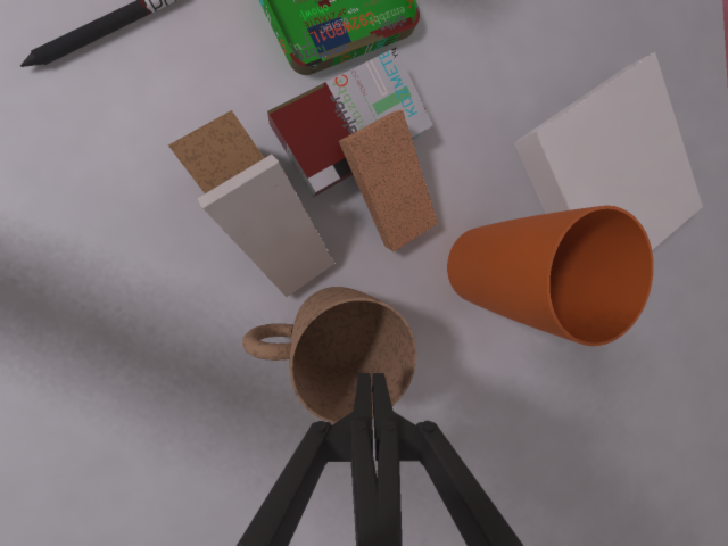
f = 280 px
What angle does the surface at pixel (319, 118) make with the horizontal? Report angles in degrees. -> 0
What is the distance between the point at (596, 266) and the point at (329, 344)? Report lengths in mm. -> 216
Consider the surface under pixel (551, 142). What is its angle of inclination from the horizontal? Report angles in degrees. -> 0
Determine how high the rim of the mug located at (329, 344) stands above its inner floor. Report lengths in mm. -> 73
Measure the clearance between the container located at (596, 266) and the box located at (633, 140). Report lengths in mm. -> 51
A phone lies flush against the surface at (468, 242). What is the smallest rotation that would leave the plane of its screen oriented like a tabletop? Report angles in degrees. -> 85
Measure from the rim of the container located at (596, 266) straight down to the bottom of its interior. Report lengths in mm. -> 108
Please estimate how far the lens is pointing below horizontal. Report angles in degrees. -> 74
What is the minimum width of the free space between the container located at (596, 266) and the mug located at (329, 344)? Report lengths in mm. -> 72
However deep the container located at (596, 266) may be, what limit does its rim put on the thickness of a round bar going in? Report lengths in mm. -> 81
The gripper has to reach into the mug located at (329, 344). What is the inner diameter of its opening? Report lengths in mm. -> 76
